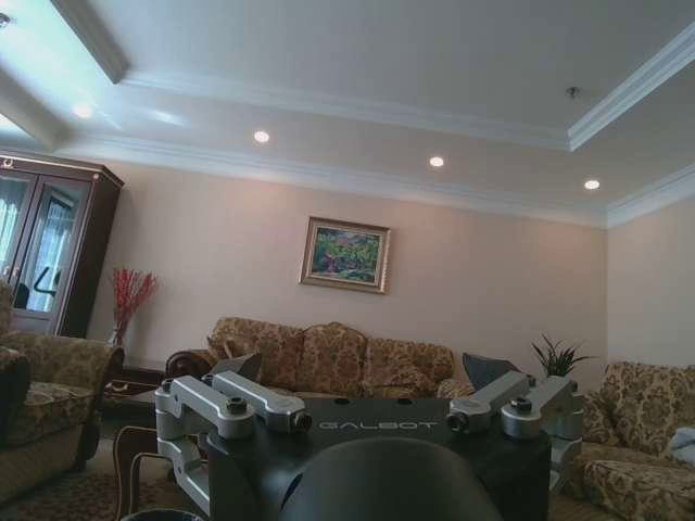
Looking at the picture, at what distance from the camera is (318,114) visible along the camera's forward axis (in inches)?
125.53

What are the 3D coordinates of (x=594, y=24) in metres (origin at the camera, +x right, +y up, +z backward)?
(1.319, 1.249, -2.199)

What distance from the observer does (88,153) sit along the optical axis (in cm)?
400.9

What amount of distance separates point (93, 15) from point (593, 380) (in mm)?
4814

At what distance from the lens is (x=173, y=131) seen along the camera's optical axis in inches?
149.30

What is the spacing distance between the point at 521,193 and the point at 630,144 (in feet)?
3.783

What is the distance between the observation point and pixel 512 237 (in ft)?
13.508

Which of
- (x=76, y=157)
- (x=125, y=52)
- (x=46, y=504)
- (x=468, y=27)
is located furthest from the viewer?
(x=76, y=157)

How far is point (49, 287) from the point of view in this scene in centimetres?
341.1

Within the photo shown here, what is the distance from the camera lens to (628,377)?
2573 millimetres

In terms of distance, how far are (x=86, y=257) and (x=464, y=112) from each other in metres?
3.242

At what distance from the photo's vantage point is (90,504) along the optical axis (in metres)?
1.861

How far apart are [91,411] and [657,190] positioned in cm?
446.2

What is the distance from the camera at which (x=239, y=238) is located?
3.942m

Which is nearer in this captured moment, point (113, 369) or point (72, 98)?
point (113, 369)

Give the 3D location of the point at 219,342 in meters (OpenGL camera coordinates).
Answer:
(-0.892, -0.579, -3.103)

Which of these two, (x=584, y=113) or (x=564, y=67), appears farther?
(x=584, y=113)

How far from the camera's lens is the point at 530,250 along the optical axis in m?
4.104

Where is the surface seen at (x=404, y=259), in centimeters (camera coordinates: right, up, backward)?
(58.5, 3.1, -400.2)

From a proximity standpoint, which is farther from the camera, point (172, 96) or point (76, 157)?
point (76, 157)

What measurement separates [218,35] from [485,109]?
6.159 ft

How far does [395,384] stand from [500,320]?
4.280ft

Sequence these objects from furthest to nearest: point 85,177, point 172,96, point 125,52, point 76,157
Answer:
point 76,157 > point 85,177 > point 172,96 > point 125,52
